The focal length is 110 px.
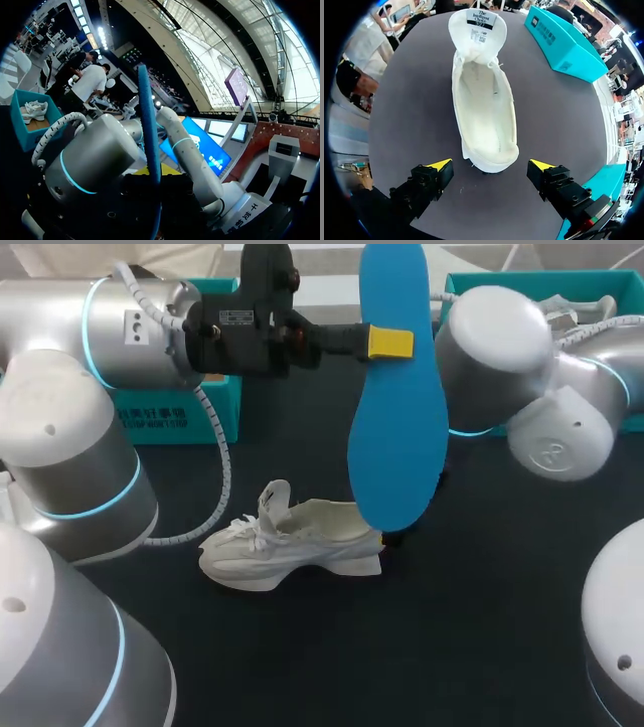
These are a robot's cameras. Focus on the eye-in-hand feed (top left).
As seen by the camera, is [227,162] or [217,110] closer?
[227,162]

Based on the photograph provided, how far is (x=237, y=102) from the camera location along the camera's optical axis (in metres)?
1.70

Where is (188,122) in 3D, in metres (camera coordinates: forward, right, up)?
(1.592, 0.439, -0.038)

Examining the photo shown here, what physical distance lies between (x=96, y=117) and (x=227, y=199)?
2652 millimetres

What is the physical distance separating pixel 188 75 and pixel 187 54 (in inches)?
46.46

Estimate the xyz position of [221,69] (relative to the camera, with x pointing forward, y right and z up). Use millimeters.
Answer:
(3845, 2722, 2298)

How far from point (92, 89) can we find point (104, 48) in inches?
215.86

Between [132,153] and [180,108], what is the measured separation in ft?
21.20

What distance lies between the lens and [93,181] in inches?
4.69

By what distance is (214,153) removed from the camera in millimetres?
1442

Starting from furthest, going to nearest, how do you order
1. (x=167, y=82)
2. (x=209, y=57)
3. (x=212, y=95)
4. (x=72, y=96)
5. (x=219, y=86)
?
(x=167, y=82) > (x=212, y=95) > (x=219, y=86) > (x=209, y=57) > (x=72, y=96)

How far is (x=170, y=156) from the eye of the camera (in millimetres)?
1494

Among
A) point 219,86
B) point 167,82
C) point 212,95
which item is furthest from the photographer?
point 167,82

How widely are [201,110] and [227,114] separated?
199.5 centimetres

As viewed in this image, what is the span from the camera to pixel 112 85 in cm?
481.5

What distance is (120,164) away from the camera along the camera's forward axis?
138 mm

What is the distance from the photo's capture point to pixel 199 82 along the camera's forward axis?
5.20 metres

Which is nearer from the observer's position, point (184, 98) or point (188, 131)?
point (188, 131)

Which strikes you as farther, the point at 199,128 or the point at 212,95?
the point at 212,95

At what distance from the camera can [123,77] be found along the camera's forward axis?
17.887 ft

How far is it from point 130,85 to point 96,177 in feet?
19.91

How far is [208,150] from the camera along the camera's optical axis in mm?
1464

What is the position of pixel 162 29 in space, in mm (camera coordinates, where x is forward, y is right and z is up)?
(3864, 122, 4412)
